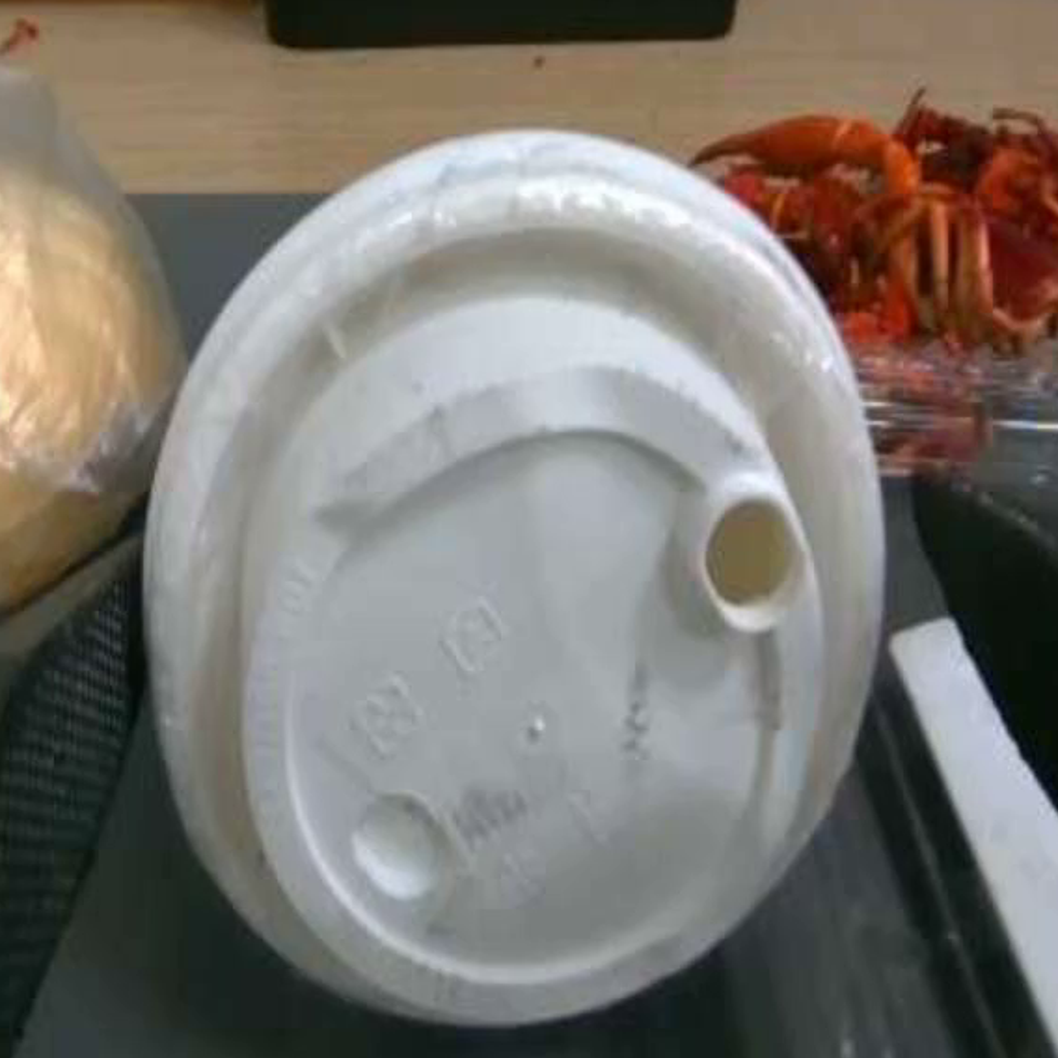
**Question:** In the real world, how wide is the white-lidded blue-white cup at (515, 578), in inches? Answer in JSON.
**Answer:** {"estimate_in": 3.2}

**Question:** What's the distance from my viewpoint to the white-lidded blue-white cup at (515, 578), in inches? Answer in JSON.
**Answer:** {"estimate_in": 3.6}

